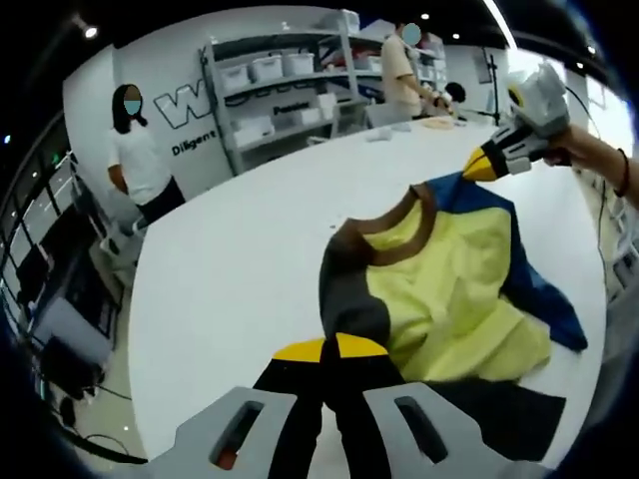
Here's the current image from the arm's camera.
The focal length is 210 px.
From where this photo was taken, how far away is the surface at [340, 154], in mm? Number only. 771
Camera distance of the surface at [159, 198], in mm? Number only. 1036
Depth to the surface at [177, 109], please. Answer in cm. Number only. 152.8
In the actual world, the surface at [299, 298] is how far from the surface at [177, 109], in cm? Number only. 245.1
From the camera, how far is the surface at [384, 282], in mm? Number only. 183
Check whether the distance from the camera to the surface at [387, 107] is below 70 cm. no
